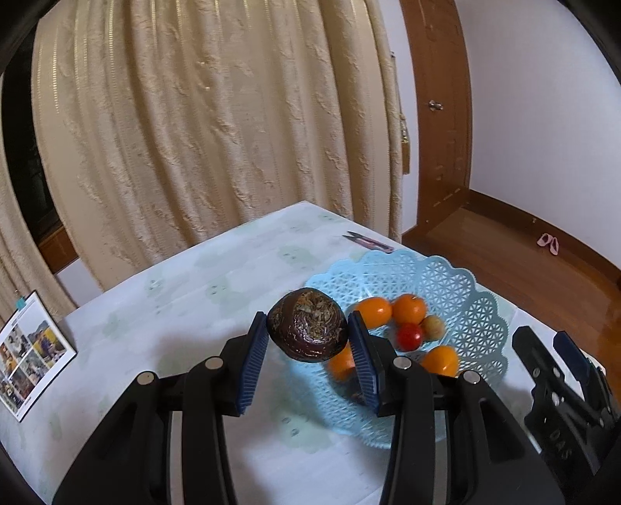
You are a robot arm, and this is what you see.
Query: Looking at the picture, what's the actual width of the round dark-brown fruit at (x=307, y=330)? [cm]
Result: Something like 3.8 cm.
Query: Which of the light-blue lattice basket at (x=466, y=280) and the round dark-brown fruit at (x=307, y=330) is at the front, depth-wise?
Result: Closer: the round dark-brown fruit
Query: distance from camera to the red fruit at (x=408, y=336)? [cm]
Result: Around 20.4 cm.
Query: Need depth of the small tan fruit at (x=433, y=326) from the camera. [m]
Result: It's 0.207 m away.
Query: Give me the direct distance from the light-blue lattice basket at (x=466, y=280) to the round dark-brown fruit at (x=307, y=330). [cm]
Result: Roughly 20.3 cm.
